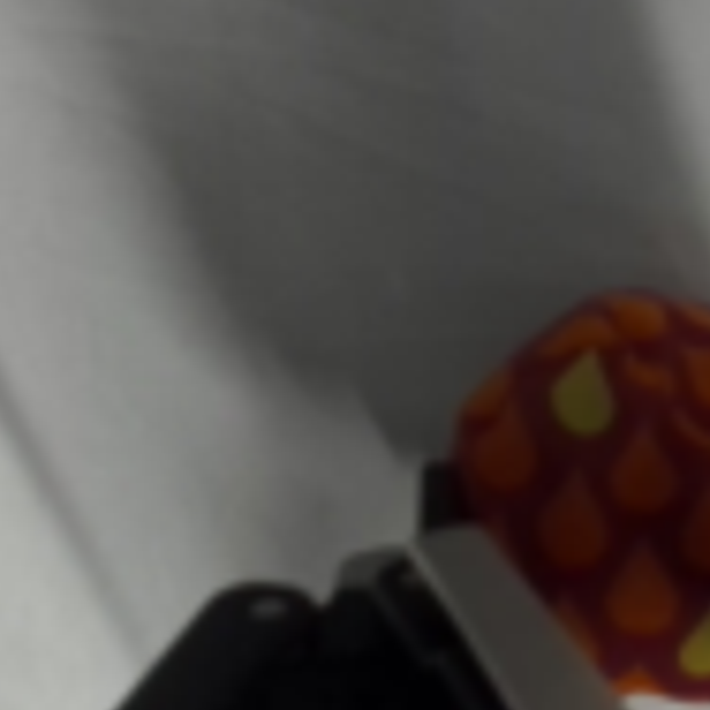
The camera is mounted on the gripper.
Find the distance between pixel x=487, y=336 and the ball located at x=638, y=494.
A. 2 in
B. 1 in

A.

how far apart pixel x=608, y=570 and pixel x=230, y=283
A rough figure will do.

3 in.

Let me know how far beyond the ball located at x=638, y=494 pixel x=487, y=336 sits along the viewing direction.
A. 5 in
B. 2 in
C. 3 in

B.

